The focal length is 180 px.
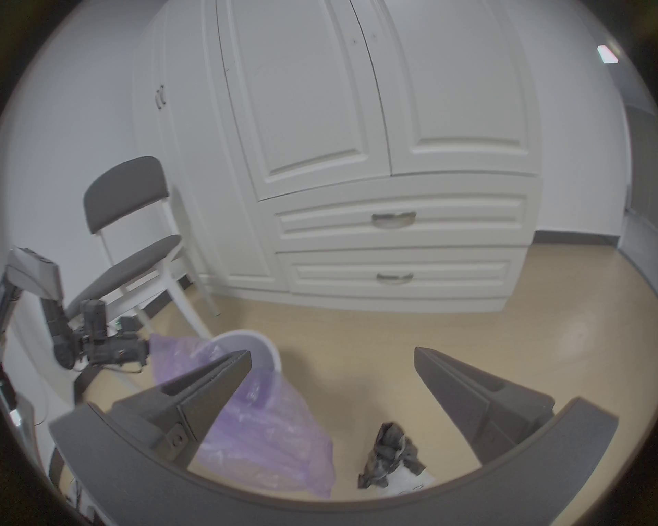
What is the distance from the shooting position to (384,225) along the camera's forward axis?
440 millimetres

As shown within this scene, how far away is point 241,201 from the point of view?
0.545m

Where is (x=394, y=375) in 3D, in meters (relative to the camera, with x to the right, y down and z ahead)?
(0.176, 0.298, 0.411)

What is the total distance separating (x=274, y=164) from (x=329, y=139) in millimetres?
173

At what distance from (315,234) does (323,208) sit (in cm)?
8.6

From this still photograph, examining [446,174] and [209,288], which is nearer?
[446,174]

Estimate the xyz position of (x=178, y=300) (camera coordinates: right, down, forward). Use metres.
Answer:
(-0.384, 0.094, 0.364)

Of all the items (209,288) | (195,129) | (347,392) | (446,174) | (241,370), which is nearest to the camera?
(241,370)

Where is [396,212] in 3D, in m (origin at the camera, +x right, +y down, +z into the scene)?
(0.166, -0.125, 0.412)

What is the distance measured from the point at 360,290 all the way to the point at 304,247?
0.762 ft

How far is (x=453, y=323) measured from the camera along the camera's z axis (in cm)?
49.2

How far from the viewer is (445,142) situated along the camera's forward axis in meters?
0.298

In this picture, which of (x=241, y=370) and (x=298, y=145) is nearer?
(x=241, y=370)

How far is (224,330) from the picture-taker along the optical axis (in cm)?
67.6

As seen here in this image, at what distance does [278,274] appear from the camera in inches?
26.17

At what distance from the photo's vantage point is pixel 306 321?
658 millimetres

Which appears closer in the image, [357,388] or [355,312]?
[357,388]

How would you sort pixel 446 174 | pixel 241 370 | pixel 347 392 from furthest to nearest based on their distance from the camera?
pixel 347 392, pixel 446 174, pixel 241 370

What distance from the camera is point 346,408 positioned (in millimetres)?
362

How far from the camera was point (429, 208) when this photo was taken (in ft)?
1.244

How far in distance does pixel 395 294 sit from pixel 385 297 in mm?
41

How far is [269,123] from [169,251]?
425 millimetres

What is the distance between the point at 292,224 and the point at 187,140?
550 millimetres
